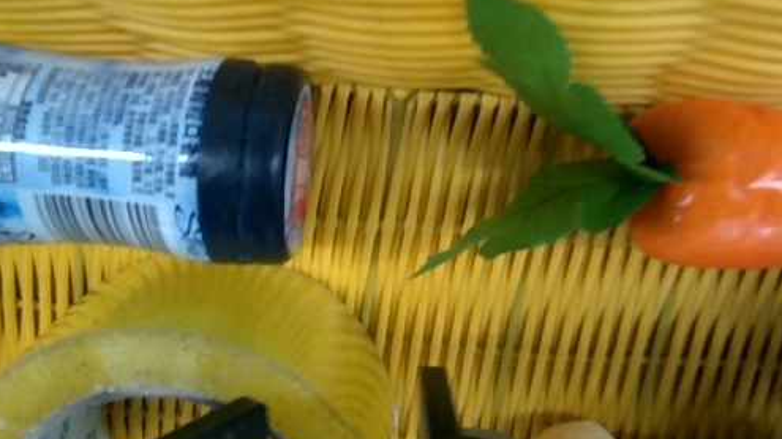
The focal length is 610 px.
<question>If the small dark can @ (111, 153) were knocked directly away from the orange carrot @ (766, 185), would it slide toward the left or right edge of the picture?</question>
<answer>left</answer>
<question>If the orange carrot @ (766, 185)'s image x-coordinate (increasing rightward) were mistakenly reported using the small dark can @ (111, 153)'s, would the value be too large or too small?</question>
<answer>too small</answer>
